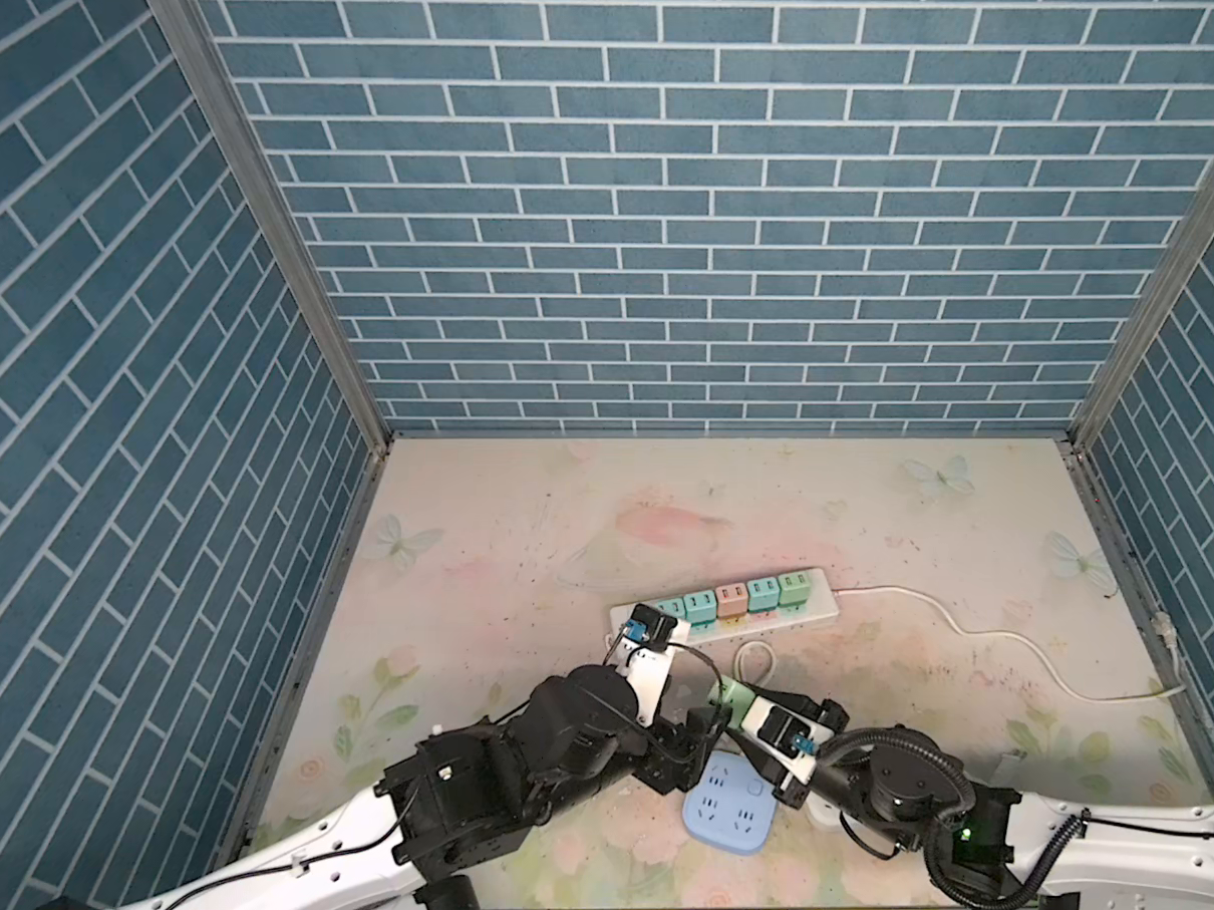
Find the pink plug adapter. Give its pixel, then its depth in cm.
(731, 600), 95.0 cm
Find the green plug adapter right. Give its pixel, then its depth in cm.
(794, 589), 96.6 cm
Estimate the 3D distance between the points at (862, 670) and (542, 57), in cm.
82.8
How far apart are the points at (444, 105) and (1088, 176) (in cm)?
79.4
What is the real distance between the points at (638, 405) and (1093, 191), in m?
0.711
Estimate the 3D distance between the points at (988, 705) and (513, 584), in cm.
66.0
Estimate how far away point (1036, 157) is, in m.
0.917
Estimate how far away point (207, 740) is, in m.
0.843
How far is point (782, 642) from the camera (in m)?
0.981
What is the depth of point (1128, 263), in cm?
103.3
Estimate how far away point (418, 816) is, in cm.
48.0
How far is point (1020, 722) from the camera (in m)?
0.926
